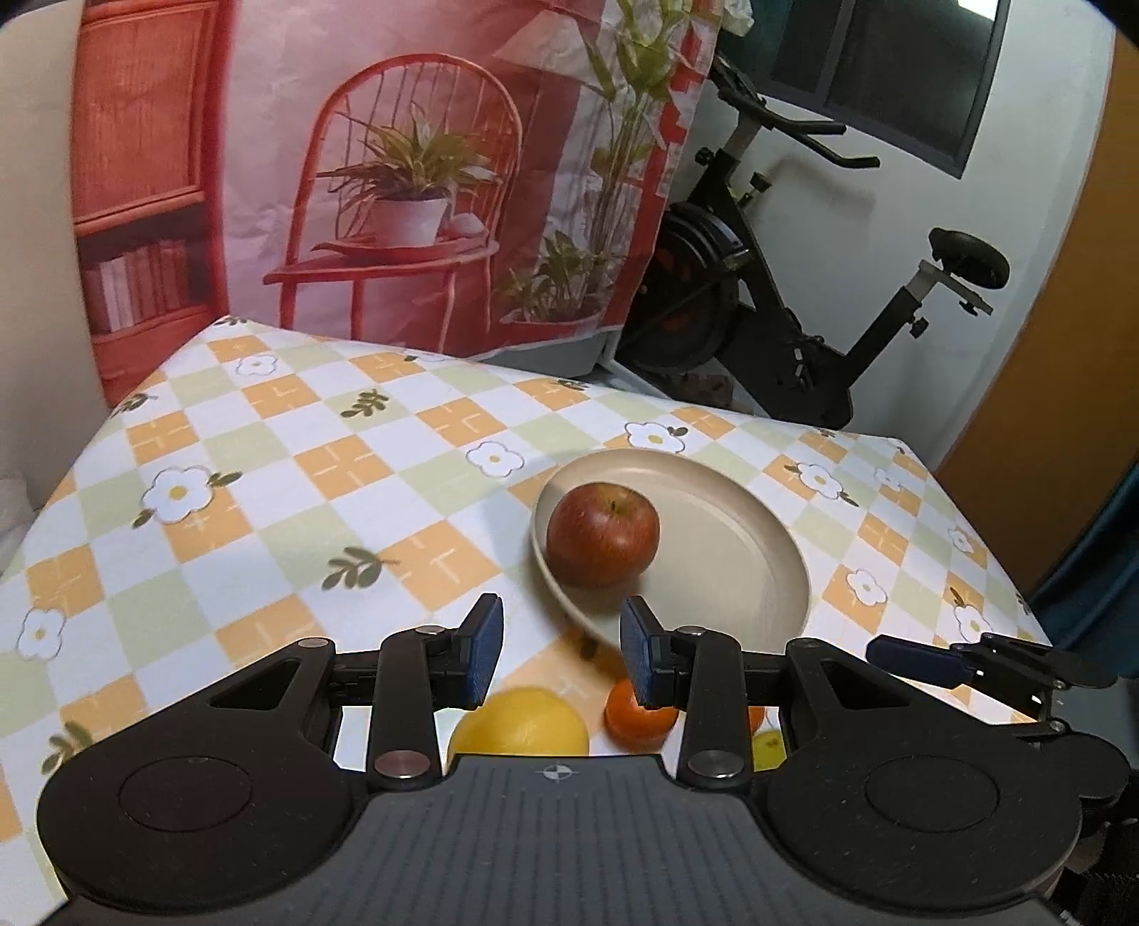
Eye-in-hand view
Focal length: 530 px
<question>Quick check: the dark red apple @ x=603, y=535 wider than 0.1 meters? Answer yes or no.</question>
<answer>no</answer>
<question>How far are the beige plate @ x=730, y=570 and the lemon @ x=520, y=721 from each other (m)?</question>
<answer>0.213 meters</answer>
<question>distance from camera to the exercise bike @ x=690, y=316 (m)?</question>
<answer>1.360 meters</answer>
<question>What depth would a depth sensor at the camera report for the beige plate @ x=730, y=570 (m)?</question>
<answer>0.359 meters</answer>
